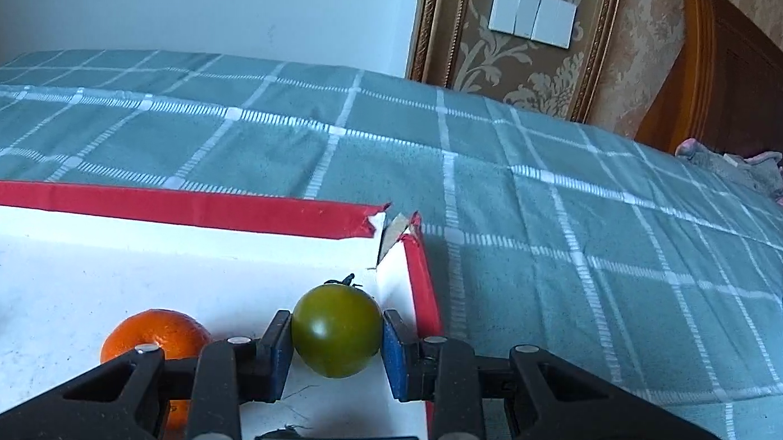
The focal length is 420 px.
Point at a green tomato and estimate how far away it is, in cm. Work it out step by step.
Position in the image: (335, 321)
Opposite edges: (306, 292), (367, 363)
Apparent span = sqrt((367 - 306)**2 + (363 - 292)**2) = 94 px
True span ~ 3.0 cm
Distance = focal length * true span / apparent span = 420 * 3.0 / 94 = 13.4 cm
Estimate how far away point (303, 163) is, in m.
0.295
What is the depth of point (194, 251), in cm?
19.8
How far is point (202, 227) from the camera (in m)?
0.196
